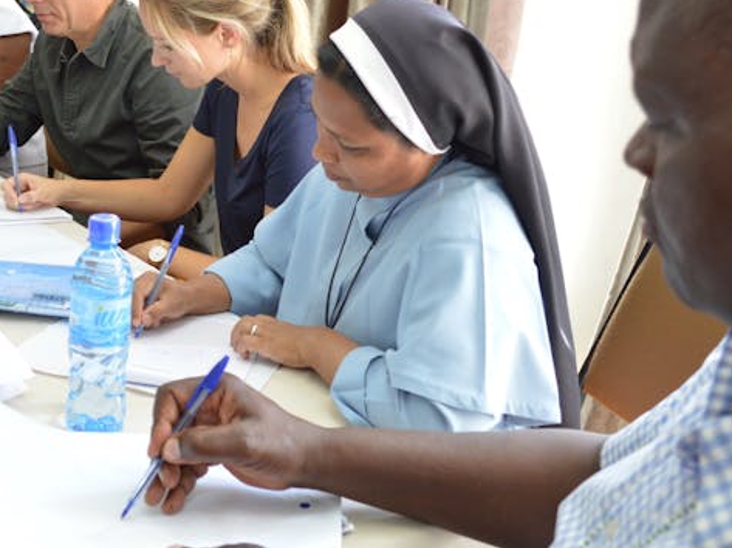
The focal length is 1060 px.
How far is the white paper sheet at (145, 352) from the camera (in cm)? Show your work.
Edge pixels: (31, 368), (276, 368)
Physical size: about 35.3 cm
Size in the image = 276 - 31 = 245 px
Distance from the camera = focal length * physical size / size in the image = 1060 * 35.3 / 245 = 152.7 cm
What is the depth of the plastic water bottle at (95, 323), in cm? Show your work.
Edge pixels: (106, 214), (93, 432)
Physical size: about 27.1 cm
Size in the image = sqrt((106 - 93)^2 + (432 - 214)^2) = 218 px
Distance from the camera = focal length * physical size / size in the image = 1060 * 27.1 / 218 = 131.8 cm
